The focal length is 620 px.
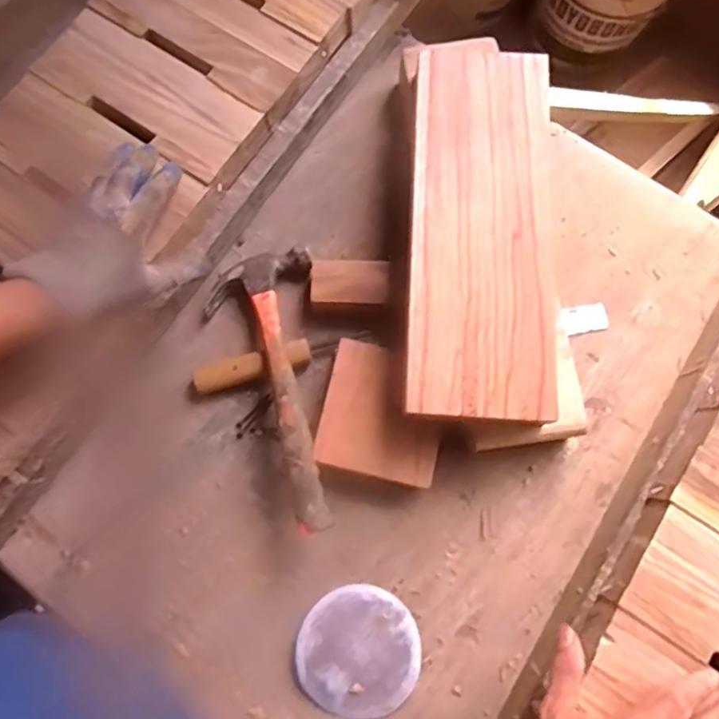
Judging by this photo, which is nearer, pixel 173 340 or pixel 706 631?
pixel 706 631

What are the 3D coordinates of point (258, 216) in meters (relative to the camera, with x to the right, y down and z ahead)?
(-0.119, -0.168, 0.709)

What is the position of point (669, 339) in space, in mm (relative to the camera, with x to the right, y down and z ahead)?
(335, -24, 681)

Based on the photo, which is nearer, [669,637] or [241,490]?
[669,637]

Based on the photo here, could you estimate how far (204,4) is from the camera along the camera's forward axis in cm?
63.7

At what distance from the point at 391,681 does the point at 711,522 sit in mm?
326

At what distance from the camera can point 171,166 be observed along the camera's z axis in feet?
1.964

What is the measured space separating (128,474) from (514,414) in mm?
400

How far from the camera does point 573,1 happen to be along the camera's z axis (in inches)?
47.78

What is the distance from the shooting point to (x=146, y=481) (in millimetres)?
664

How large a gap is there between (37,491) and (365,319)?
1.244 ft

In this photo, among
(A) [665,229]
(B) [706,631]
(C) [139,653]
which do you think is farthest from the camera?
(A) [665,229]

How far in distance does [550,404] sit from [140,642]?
0.448 m

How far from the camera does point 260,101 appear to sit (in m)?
0.615

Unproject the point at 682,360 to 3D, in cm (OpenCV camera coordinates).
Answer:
(34.5, -0.2, 67.8)

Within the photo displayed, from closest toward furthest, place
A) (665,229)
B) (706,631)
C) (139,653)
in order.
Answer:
(706,631) < (139,653) < (665,229)

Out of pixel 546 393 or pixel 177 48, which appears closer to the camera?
pixel 546 393

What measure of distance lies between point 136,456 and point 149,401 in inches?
2.29

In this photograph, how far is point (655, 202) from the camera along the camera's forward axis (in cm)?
69.6

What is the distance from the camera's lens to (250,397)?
667mm

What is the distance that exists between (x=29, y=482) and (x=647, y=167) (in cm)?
143.8

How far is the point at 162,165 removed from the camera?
59.7 centimetres

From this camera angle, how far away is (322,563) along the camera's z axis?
2.122 ft
